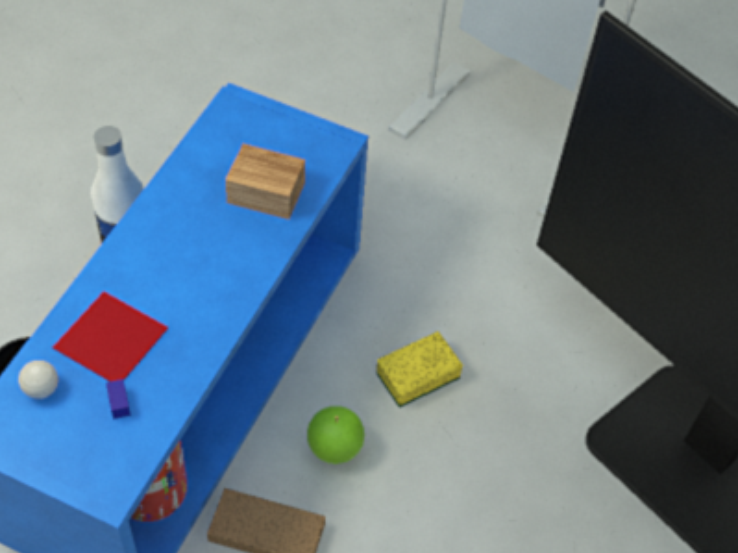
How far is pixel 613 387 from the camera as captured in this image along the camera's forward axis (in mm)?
1431

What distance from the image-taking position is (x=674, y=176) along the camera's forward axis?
114.4 cm

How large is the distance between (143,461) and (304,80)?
754 mm

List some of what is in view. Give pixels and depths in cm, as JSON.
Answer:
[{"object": "block", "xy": [265, 182], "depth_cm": 126.0}, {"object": "box", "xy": [267, 529], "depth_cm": 127.6}, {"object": "ball", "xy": [37, 380], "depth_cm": 111.3}, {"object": "tile", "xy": [110, 337], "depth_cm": 118.0}]

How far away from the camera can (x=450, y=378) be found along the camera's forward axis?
1.41 meters

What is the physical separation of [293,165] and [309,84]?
1.475ft

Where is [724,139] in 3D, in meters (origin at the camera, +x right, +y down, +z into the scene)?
(0.314, -0.121, 1.068)

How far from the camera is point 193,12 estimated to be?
69.75 inches

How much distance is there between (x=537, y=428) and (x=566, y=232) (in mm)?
235

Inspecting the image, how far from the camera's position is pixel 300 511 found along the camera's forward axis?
4.236 ft

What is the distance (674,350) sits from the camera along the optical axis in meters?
1.29

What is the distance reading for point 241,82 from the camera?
1.69 m

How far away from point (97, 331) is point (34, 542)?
0.755 ft

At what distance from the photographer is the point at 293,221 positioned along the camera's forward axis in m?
1.28

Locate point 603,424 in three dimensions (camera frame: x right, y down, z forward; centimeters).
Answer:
(27.1, 17.1, 138.9)
